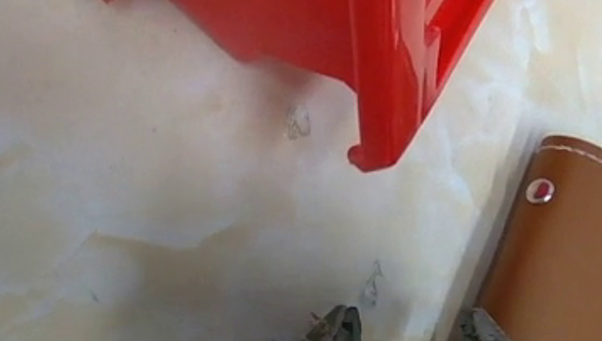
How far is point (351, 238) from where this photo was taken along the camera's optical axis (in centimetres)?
15.5

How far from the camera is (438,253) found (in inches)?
6.47

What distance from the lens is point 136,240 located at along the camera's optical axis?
5.32 inches

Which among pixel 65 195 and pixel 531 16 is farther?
pixel 531 16

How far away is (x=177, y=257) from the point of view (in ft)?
0.452

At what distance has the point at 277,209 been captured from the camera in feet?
0.484

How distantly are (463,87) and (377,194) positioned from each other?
36 mm

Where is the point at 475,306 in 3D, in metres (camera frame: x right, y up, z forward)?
(0.041, -0.032, 0.166)

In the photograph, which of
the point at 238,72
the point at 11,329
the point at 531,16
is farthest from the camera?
the point at 531,16

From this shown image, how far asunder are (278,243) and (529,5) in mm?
92

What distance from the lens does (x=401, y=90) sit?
107mm

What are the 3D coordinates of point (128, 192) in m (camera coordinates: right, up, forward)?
(-0.030, -0.004, 0.135)

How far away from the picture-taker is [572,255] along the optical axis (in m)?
0.163

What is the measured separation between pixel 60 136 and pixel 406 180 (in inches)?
2.81

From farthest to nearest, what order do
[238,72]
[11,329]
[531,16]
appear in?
[531,16] → [238,72] → [11,329]

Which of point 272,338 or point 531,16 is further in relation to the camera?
point 531,16

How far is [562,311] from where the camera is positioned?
0.160m

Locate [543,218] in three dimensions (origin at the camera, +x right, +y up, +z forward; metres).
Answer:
(0.056, -0.011, 0.164)

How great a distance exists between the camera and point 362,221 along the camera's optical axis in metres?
0.156

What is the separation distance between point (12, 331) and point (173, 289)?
27mm

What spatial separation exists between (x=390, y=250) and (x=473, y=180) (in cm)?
2.9

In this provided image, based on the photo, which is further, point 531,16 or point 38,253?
point 531,16
